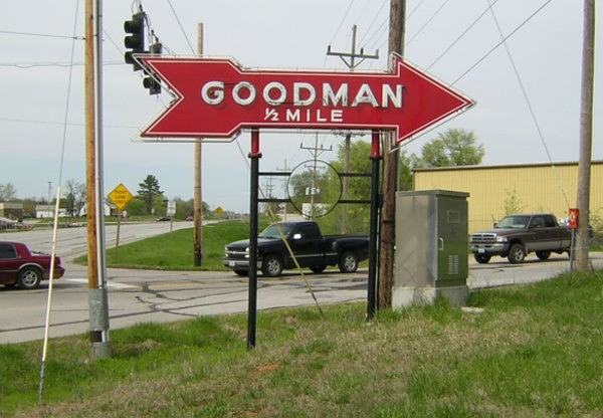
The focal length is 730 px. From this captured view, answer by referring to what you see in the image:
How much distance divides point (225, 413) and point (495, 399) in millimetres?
2090

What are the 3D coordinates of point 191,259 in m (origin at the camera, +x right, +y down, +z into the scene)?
(-5.20, 2.40, 34.50)

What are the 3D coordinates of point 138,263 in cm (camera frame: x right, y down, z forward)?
(-736, 247, 3291)

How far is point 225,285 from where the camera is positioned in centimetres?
2111

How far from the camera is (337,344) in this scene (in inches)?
311

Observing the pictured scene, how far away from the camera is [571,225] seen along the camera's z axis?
16.1m

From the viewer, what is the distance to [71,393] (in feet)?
27.6

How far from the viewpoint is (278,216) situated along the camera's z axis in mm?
12227

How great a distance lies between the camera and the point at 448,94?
985 centimetres

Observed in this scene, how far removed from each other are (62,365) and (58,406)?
265 centimetres

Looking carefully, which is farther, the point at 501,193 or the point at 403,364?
the point at 501,193

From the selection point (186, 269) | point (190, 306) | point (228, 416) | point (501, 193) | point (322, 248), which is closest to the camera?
point (228, 416)

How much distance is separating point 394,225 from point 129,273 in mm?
17625

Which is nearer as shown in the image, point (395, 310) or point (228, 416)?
point (228, 416)

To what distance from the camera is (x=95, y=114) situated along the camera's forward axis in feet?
36.3

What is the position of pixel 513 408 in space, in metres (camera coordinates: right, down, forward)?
(1.46, 1.37, 5.04)

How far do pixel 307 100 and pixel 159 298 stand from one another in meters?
9.60

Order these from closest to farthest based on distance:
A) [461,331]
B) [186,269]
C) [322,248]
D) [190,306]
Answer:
1. [461,331]
2. [190,306]
3. [322,248]
4. [186,269]

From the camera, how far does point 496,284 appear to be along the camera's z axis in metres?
18.0

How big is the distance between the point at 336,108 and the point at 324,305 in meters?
6.21

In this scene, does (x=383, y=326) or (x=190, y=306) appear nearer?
(x=383, y=326)

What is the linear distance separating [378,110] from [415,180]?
5003 centimetres

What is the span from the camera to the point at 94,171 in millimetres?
11008
